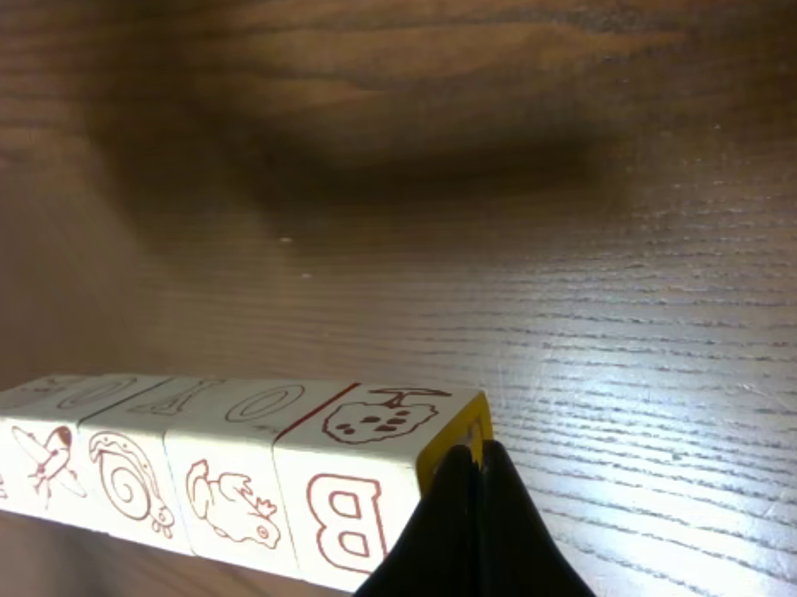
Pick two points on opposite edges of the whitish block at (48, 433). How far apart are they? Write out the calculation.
Physical size ≈ 3.8 cm
Edge pixels: (30, 513), (61, 376)
Size in pixels = √((61 − 30)² + (513 − 376)²) = 140 px
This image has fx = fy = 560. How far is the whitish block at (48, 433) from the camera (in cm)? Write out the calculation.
Depth = focal length × physical size / size in pixels = 560 × 3.8 / 140 = 15.2 cm
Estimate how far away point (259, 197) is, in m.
0.235
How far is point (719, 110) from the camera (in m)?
0.151
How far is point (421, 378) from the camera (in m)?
0.215
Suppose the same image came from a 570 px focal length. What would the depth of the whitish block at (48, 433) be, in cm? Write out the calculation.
Depth = focal length × physical size / size in pixels = 570 × 3.8 / 140 = 15.5 cm
